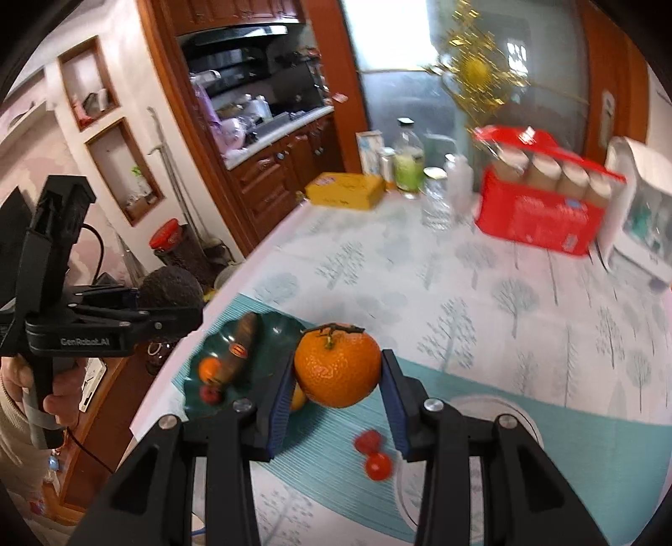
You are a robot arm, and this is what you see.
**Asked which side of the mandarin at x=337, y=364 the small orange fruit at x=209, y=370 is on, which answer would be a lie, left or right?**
right

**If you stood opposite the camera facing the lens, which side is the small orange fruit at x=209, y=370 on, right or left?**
right

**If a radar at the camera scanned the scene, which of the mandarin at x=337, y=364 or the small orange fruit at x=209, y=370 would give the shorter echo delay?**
the mandarin

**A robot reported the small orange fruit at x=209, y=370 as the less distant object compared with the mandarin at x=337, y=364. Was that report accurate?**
no

